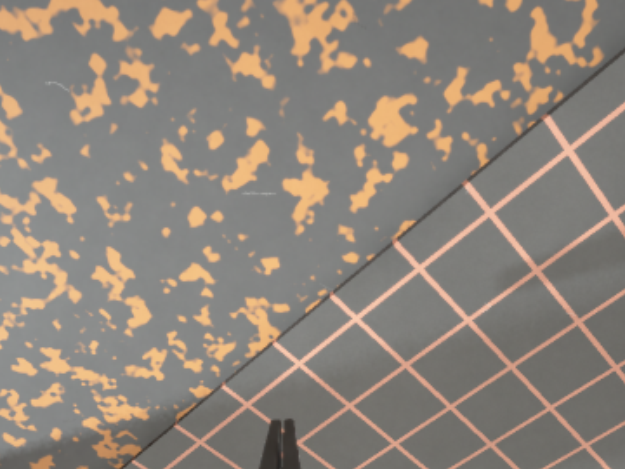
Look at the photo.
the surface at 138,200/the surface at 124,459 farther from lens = surface at 124,459
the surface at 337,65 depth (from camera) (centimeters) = 15.0
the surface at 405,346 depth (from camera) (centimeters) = 18.0
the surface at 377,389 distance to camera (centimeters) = 18.7
